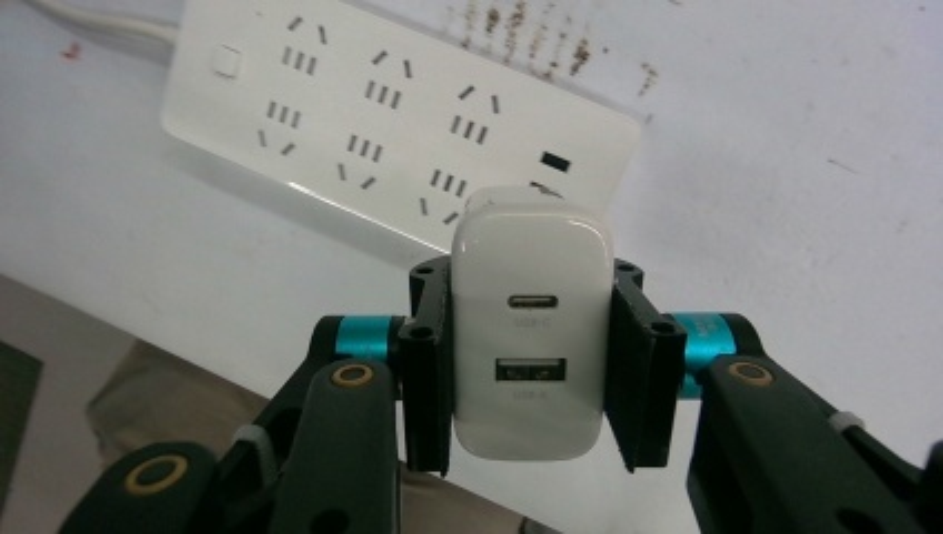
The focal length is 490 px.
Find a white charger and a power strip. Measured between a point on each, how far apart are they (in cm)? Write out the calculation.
White charger: at (532, 245), depth ≈ 8.8 cm
Power strip: at (354, 107), depth ≈ 21.8 cm
Difference across the image ≈ 9.3 cm
Depth difference = 21.8 - 8.8 = 13.0 cm
Total distance = √(difference across the image² + depth difference²) = √(9.3² + 13.0²) = 16.0 cm
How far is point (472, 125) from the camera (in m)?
0.212
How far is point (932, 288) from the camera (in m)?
0.223
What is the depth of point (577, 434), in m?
0.098
